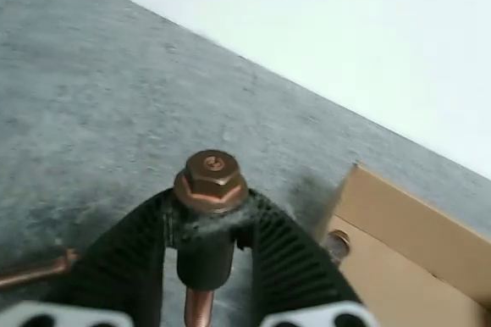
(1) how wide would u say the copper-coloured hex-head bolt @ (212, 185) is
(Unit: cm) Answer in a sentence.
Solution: The copper-coloured hex-head bolt @ (212, 185) is approximately 1.8 cm in width.
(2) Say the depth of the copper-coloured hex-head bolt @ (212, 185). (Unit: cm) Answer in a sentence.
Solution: The distance between the lens and the copper-coloured hex-head bolt @ (212, 185) is 10.1 cm.
